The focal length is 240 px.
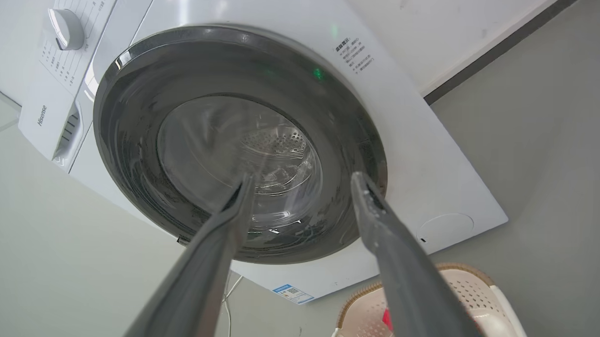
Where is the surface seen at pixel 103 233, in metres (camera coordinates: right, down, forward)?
(-0.899, 0.296, 1.088)

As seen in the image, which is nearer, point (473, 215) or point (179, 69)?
point (179, 69)

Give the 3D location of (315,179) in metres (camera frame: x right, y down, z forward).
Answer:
(0.029, 0.020, 0.451)

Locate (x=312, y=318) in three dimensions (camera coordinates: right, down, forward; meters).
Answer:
(0.039, 0.458, 0.741)

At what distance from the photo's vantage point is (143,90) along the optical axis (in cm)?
33.8

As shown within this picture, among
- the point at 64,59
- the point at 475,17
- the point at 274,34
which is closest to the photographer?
the point at 274,34

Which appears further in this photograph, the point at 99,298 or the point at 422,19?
the point at 99,298

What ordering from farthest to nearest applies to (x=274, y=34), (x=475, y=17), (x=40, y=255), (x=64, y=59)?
(x=40, y=255), (x=475, y=17), (x=64, y=59), (x=274, y=34)

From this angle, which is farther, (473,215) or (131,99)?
(473,215)

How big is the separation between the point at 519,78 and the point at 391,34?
0.403 m

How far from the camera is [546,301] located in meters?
0.382

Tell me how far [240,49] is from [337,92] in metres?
0.125

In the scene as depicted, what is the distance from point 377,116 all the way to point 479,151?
0.477 m

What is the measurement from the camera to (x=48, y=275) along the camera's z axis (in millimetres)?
1092

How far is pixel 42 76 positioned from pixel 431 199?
29.17 inches

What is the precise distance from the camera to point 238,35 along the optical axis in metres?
0.277

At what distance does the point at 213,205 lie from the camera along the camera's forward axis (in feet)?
1.717

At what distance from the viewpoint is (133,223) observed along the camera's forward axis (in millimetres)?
1077

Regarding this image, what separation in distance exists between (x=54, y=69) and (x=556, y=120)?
1.030m

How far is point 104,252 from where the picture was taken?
3.683 feet

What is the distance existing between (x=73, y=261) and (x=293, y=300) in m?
1.116

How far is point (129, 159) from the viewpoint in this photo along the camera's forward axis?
0.427m

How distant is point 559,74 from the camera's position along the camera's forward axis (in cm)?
59.5
